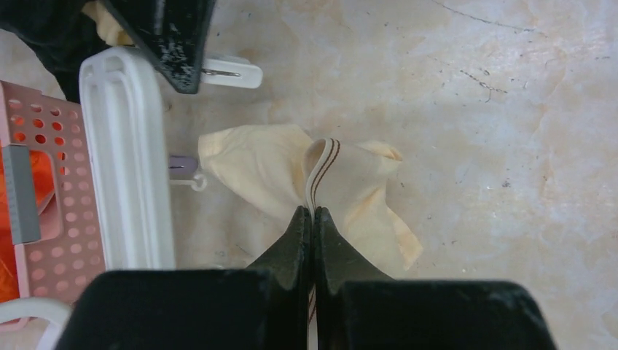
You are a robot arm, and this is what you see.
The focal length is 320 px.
the spot at x=275, y=265 further than 4.7 cm from cam
(yes/no)
=> Yes
Which is nearer in depth, the spot at x=292, y=76 or the spot at x=425, y=230?
=> The spot at x=425, y=230 is the nearer one.
Which of the spot at x=516, y=30 and the spot at x=344, y=19 is at the greater distance from the camera?
=> The spot at x=344, y=19 is farther.
